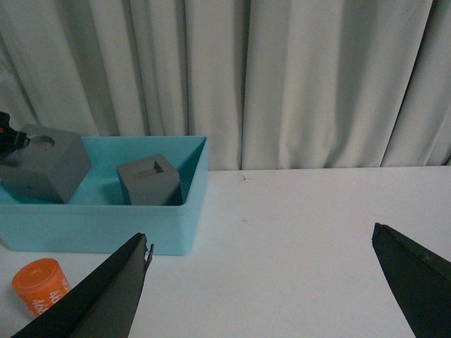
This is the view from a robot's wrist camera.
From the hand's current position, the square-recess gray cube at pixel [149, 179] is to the left.
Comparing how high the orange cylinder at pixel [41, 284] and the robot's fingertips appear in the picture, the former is lower.
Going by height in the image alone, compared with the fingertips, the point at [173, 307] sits lower.
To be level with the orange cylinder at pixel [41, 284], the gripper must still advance 12.4 cm.
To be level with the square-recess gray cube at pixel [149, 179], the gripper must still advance 33.0 cm.
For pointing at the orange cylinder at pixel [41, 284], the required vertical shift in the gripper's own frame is down.
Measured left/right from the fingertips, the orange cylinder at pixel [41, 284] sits 20.9 cm left.
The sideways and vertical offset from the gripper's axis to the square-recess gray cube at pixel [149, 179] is 13.8 cm left and 18.0 cm down.
